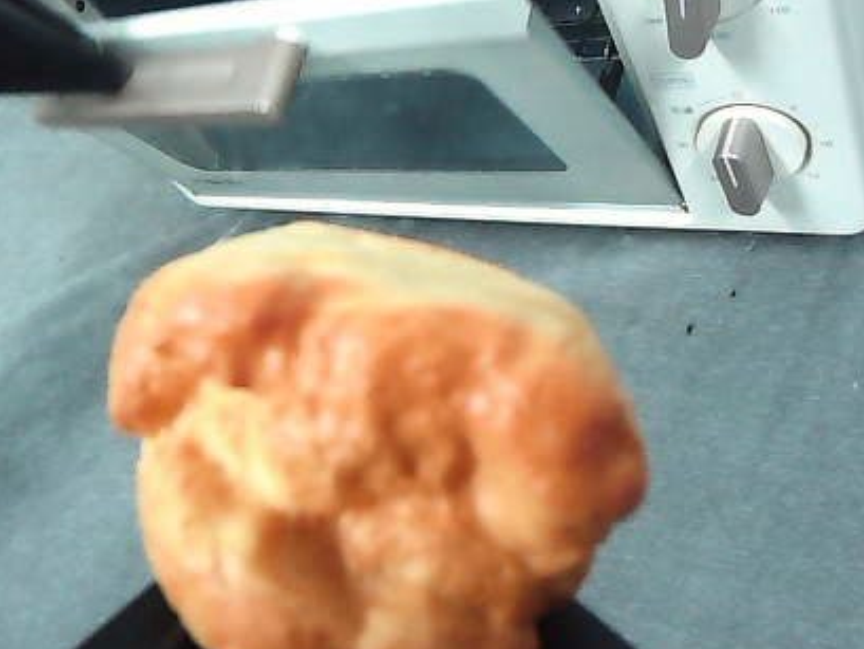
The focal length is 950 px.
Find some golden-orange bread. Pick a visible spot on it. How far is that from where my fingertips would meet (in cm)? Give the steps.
Where the fingertips would meet: at (354, 562), depth: about 12.3 cm
Golden-orange bread: at (393, 461), depth: about 8.2 cm
Forward = object depth - fingertip depth = 8.2 - 12.3 = -4.1 cm
Right of the fingertips: about 0.3 cm
Down from the fingertips: about -1.9 cm
Distance = sqrt(forward^2 + right^2 + down^2) = sqrt((-4.1)^2 + 0.3^2 + (-1.9)^2) = 4.5 cm
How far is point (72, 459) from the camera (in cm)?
53.8
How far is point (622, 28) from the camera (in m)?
0.306
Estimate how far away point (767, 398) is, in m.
0.356
